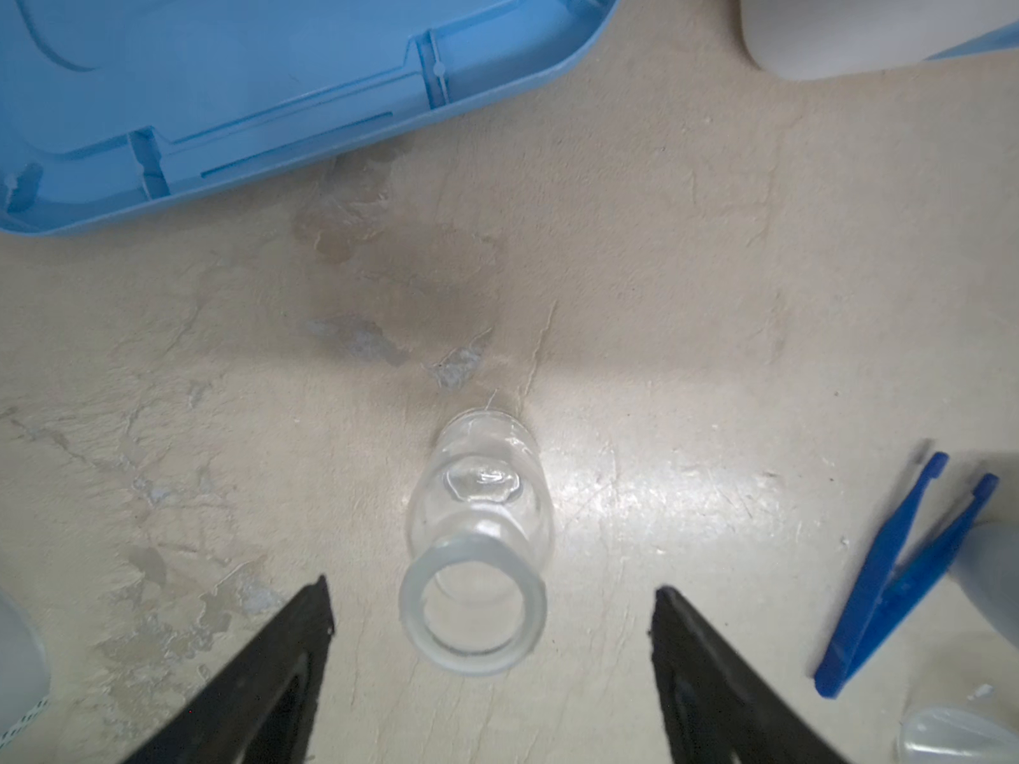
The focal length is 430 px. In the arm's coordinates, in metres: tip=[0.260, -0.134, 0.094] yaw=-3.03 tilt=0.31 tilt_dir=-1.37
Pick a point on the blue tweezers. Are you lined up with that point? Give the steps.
Blue tweezers: at (884, 598)
Where the gripper would land: (490, 467)
Offset right in the image ~ 0.163 m
Offset up in the image ~ -0.052 m
Image right, in the arm's axes = (cos(yaw), sin(yaw)) = (cos(-3.03), sin(-3.03)) = (-0.994, -0.111)
Image up, in the arm's axes = (-sin(yaw), cos(yaw)) = (0.111, -0.994)
Move = offset right * image right + offset up * image up = 0.163 * (-0.994, -0.111) + (-0.052) * (0.111, -0.994) = (-0.168, 0.034) m
Goal = tip + move = (0.260, -0.134) + (-0.168, 0.034) = (0.092, -0.100) m
Distance to move = sqrt((-0.168)**2 + 0.034**2) = 0.171 m
Lined up (within 0.02 m)? 0.171 >= 0.02, so no
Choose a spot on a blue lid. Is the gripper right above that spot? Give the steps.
Blue lid: at (81, 113)
Where the gripper would land: (490, 467)
Offset right in the image ~ -0.144 m
Offset up in the image ~ 0.126 m
Image right, in the arm's axes = (cos(yaw), sin(yaw)) = (cos(-3.03), sin(-3.03)) = (-0.994, -0.111)
Image up, in the arm's axes = (-sin(yaw), cos(yaw)) = (0.111, -0.994)
Move = offset right * image right + offset up * image up = -0.144 * (-0.994, -0.111) + 0.126 * (0.111, -0.994) = (0.157, -0.109) m
Goal = tip + move = (0.260, -0.134) + (0.157, -0.109) = (0.417, -0.243) m
Distance to move = sqrt(0.157**2 + (-0.109)**2) = 0.191 m
Lined up (within 0.02 m)? 0.191 >= 0.02, so no
